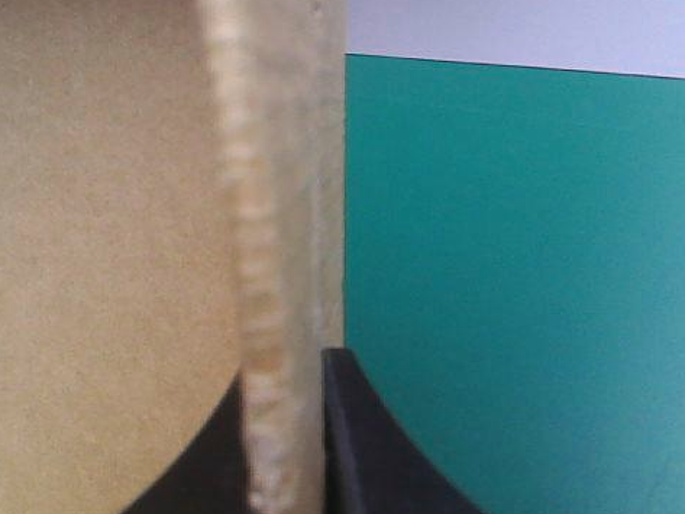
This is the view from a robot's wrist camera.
Find the depth of the teal-green cover at (555, 333).
[A] 93 cm
[B] 52 cm
[C] 29 cm
[D] 16 cm
[B]
Find the depth of the point at (656, 86).
[A] 110 cm
[B] 209 cm
[C] 58 cm
[C]
Find the depth of the point at (445, 384).
[A] 54 cm
[B] 12 cm
[C] 6 cm
[D] 25 cm
[A]
Find the depth of the point at (679, 436).
[A] 46 cm
[B] 77 cm
[C] 130 cm
[D] 220 cm
[A]
Find the depth of the point at (613, 133).
[A] 58 cm
[B] 89 cm
[A]
Find the depth of the point at (197, 511).
[A] 11 cm
[B] 7 cm
[C] 16 cm
[D] 23 cm
[B]
which of the point at (459, 47) and the point at (624, 133) does the camera see from farther away
[A] the point at (624, 133)
[B] the point at (459, 47)
[B]
